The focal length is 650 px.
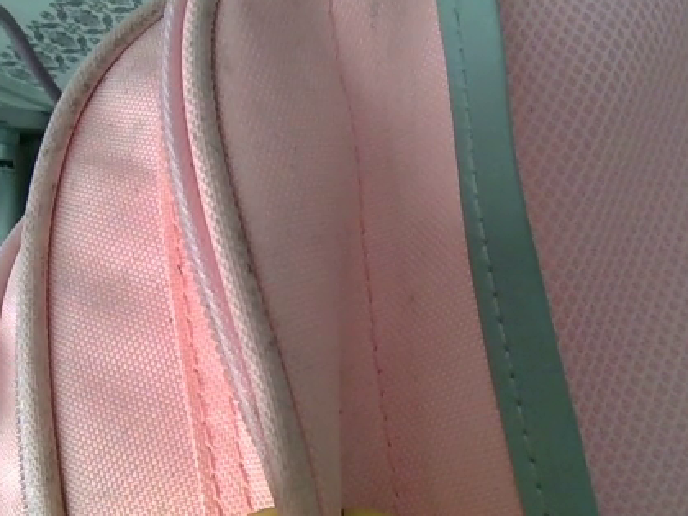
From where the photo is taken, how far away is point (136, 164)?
0.403 ft

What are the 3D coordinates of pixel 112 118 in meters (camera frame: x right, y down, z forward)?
(-0.046, -0.028, 0.128)

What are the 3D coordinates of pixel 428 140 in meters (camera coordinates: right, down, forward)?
(0.014, -0.020, 0.114)

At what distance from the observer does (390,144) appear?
4.55 inches

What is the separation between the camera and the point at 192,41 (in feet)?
0.319

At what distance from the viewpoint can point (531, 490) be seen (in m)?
0.098

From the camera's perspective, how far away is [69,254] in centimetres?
12.4

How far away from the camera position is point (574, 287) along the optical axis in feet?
0.361

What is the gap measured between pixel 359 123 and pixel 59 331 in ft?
0.224

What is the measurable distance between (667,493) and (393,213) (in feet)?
0.214

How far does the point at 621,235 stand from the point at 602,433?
34 mm

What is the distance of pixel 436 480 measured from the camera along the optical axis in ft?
0.338

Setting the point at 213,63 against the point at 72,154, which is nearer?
the point at 213,63

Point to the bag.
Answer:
(284, 395)

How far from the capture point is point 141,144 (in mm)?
123

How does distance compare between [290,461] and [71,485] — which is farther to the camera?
[71,485]

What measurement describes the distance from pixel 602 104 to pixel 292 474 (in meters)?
0.081

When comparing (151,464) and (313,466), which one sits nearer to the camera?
(313,466)
